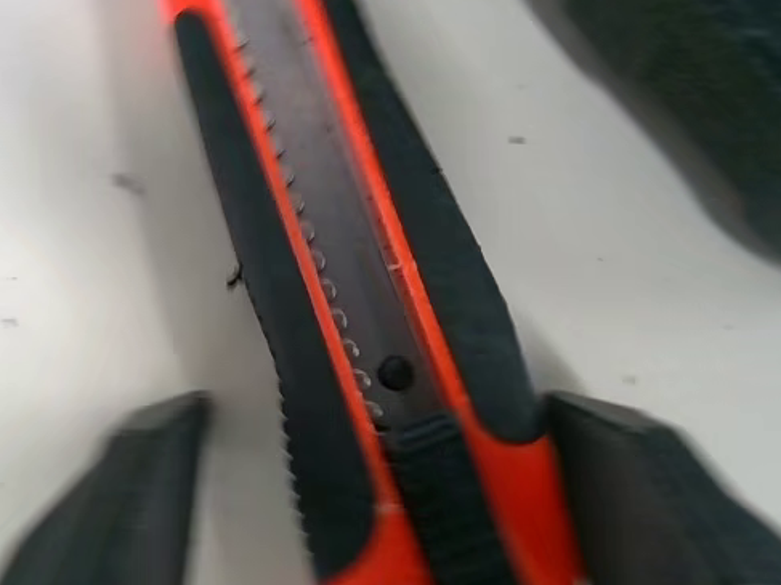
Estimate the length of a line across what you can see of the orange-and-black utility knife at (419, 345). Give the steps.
Actual span ≈ 3.3 cm
Edge pixels: (279, 383), (510, 322)
Span in pixels = √((510 - 279)² + (383 - 322)²) = 239 px
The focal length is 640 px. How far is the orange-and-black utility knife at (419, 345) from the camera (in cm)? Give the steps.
Depth = focal length × actual span / span in pixels = 640 × 3.3 / 239 = 8.8 cm
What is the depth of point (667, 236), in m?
0.106
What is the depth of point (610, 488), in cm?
8.1
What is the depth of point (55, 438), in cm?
9.9
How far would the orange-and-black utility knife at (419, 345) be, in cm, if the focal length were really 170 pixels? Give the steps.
Depth = focal length × actual span / span in pixels = 170 × 3.3 / 239 = 2.3 cm
